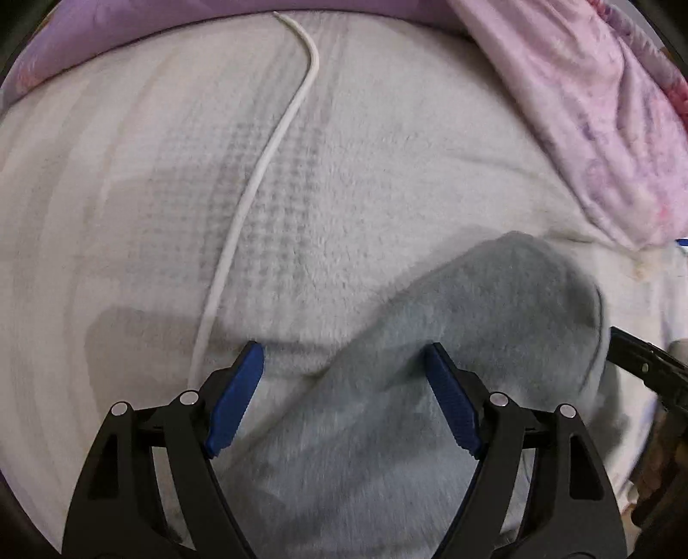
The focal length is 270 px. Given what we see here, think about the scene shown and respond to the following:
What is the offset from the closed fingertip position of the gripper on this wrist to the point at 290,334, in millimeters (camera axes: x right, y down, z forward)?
(-22, -12, -30)

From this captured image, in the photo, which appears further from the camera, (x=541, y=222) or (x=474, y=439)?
(x=541, y=222)

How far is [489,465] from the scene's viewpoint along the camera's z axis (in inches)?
1.87

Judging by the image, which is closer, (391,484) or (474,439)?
(474,439)

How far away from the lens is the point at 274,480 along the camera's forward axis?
8.6 centimetres

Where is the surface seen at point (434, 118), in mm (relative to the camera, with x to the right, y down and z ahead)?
(50, -91, 124)

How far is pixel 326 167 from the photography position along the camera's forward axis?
0.359 ft

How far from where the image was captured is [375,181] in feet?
0.368

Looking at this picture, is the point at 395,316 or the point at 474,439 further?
the point at 395,316

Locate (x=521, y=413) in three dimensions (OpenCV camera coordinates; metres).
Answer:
(0.058, 0.045, 0.064)

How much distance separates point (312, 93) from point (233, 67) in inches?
2.44

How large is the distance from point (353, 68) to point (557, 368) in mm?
219

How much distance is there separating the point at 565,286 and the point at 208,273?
0.188 metres

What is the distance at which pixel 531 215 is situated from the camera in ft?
0.417

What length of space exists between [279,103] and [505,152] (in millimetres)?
139

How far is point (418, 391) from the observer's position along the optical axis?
10.7cm

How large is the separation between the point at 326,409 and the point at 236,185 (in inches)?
4.06

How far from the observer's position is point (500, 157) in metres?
0.129

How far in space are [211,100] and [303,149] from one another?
0.070 metres

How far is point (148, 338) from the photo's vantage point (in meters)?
0.089

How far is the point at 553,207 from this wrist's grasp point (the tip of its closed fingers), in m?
0.163

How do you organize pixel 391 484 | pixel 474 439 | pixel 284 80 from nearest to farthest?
pixel 474 439 < pixel 391 484 < pixel 284 80

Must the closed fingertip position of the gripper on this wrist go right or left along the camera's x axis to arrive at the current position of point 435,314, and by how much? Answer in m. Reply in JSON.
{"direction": "right", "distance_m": 0.039}

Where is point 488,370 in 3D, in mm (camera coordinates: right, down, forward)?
(71, 46, 112)

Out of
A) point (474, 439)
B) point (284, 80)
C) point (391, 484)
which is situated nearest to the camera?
point (474, 439)

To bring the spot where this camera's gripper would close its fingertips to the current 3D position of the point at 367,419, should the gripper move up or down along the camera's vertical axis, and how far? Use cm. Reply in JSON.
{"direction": "down", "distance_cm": 2.6}

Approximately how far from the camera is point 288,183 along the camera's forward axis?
0.106 m
